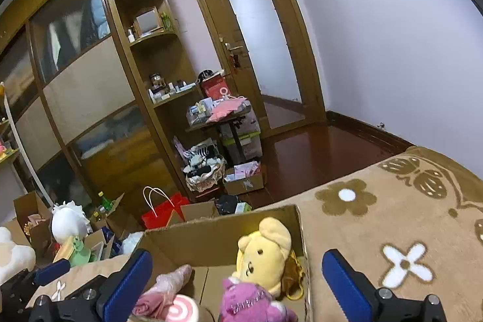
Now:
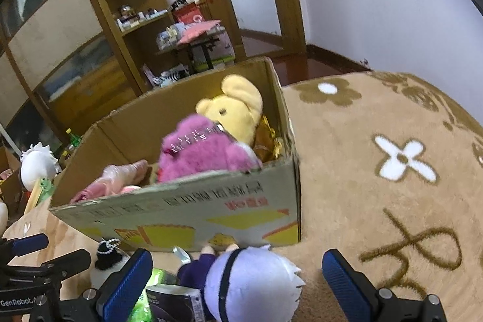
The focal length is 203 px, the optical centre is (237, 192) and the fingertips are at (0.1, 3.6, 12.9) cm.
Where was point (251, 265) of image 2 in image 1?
out of view
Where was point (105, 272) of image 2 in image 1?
out of view
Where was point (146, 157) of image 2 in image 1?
[189, 262]
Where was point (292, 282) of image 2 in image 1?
out of view
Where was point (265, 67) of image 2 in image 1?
[294, 211]
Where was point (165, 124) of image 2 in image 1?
[209, 243]
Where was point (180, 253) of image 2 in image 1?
out of view
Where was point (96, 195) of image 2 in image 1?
[155, 304]
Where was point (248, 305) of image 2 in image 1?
out of view
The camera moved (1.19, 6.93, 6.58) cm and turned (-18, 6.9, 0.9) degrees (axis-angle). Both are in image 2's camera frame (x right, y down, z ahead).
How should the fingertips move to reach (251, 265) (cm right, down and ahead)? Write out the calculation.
In image 1: out of view, so can't triangulate
Estimated depth ≈ 13.5 cm
Right of the camera ≈ 1.0 cm
Down from the camera ≈ 5.1 cm
From the fingertips = (right, down, depth) - fingertips = (1.0, 5.1, 13.5) - (0.1, 3.6, 12.9) = (0.9, 1.5, 0.6) cm
Is that point where the fingertips would close? maybe
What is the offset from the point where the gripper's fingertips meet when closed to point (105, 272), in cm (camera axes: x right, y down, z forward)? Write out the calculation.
In image 1: out of view, so can't triangulate
Estimated depth ≈ 17.1 cm
Right of the camera ≈ -14.2 cm
Down from the camera ≈ 8.6 cm
From the fingertips = (right, down, depth) - fingertips = (-14.2, 8.6, 17.1) - (0.1, 3.6, 12.9) = (-14.3, 5.0, 4.2) cm
Is that point where the fingertips would close? no
